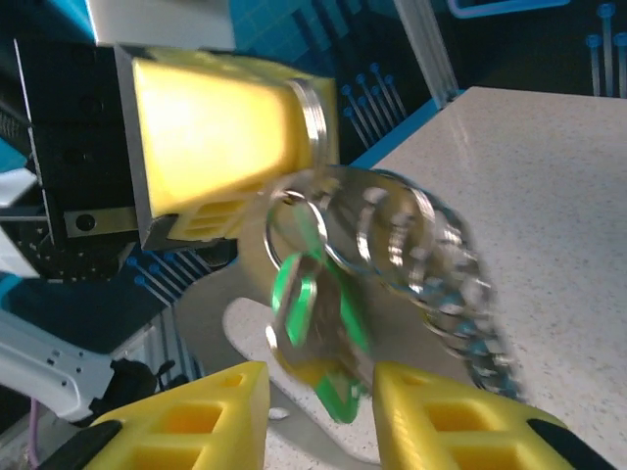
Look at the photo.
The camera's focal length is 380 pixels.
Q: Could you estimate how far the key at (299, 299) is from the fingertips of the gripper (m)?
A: I estimate 0.028 m.
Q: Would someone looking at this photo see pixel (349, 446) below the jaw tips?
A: Yes.
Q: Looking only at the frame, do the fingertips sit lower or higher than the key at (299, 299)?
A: The fingertips are lower in the frame.
